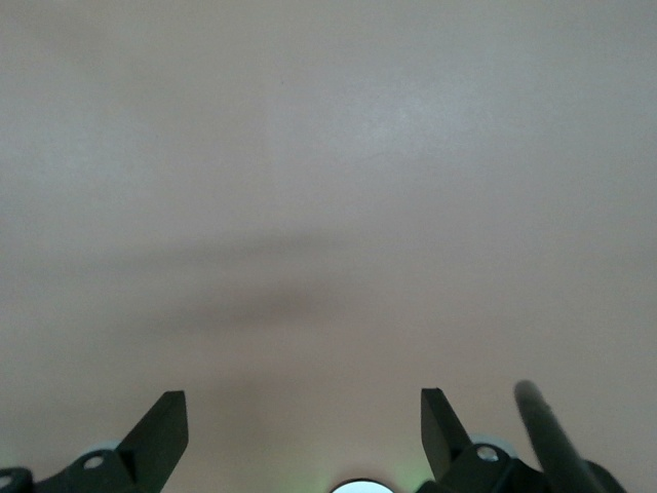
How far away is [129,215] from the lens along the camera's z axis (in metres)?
0.623

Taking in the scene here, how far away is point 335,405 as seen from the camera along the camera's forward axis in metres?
0.681

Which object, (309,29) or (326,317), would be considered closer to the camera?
(309,29)

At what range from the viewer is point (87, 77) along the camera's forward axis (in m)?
0.584

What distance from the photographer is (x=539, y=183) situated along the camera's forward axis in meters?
0.604

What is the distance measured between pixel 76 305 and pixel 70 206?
0.536ft

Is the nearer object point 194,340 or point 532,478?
point 532,478

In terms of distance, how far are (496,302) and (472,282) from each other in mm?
52

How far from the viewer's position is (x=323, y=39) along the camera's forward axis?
57.0 cm

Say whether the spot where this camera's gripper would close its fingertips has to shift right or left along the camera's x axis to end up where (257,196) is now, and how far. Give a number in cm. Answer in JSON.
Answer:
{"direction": "left", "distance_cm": 10.3}

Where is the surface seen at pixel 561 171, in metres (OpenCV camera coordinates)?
(0.350, -0.117, 0.600)

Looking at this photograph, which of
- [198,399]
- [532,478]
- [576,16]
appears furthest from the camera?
[198,399]

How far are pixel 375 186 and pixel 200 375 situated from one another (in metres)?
0.430

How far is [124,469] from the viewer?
0.104m

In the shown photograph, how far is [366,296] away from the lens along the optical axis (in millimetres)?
642

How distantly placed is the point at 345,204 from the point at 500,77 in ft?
0.959

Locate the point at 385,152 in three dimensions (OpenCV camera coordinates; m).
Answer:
(0.082, -0.144, 0.598)

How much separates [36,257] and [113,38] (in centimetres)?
36.4

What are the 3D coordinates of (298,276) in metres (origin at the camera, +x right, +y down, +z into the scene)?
(-0.053, 0.046, 0.637)

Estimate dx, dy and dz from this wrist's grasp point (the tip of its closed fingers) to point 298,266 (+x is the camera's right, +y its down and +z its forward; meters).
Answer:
(-0.042, -0.030, 0.471)

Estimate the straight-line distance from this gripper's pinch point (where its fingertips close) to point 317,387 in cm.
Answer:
54.2

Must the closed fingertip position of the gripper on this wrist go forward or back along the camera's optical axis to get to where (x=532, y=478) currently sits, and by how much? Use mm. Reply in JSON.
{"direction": "back", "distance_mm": 63}

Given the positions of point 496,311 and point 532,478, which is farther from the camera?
point 496,311

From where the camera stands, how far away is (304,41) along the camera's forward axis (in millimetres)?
570

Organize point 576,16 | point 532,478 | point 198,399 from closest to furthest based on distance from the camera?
point 532,478 < point 576,16 < point 198,399

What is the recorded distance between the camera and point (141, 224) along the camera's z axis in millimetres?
626

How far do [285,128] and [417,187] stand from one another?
21.7cm
